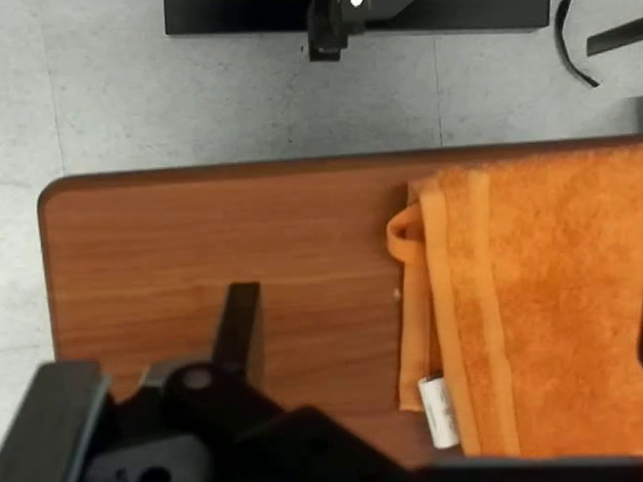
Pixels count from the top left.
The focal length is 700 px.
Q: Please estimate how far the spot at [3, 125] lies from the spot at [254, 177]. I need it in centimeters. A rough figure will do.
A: 82 cm
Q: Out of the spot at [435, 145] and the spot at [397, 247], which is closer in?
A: the spot at [397, 247]
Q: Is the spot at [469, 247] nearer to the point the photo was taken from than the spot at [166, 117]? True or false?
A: true
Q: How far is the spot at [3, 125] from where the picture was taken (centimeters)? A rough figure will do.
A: 106 cm
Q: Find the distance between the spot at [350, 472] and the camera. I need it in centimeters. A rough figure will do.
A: 9 cm
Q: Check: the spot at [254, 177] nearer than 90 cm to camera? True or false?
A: true
